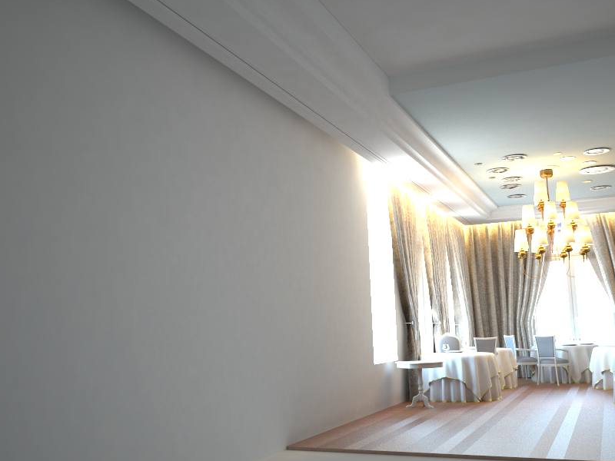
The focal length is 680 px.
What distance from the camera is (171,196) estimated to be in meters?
6.25

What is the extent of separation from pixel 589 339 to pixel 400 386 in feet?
44.3

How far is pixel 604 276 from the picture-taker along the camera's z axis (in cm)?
1702

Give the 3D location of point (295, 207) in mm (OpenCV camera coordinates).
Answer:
(-156, -303, 8837)

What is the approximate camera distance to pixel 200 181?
22.1 feet

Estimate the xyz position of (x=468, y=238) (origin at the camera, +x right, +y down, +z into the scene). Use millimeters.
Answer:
(4358, 221, 18589)

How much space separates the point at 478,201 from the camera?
15999mm

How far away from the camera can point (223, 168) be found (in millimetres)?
7193

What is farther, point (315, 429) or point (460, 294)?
point (460, 294)

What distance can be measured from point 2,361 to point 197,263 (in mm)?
2469

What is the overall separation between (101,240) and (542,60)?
18.4 ft

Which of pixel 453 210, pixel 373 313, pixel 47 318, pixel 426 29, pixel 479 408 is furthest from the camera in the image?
pixel 453 210

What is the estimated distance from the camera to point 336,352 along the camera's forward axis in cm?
970

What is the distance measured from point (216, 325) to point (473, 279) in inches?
501

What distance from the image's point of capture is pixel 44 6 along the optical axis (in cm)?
498

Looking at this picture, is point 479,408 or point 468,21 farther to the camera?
point 479,408

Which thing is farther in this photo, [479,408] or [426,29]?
[479,408]

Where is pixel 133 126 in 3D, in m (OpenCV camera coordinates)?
(-1.50, -0.89, 5.83)

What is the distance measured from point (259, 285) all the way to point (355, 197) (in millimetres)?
3800

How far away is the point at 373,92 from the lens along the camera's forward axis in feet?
28.1

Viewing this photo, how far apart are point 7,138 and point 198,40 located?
239 centimetres

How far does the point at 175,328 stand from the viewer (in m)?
6.13

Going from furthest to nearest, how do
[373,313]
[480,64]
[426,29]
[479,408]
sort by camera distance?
[373,313] > [479,408] > [480,64] > [426,29]
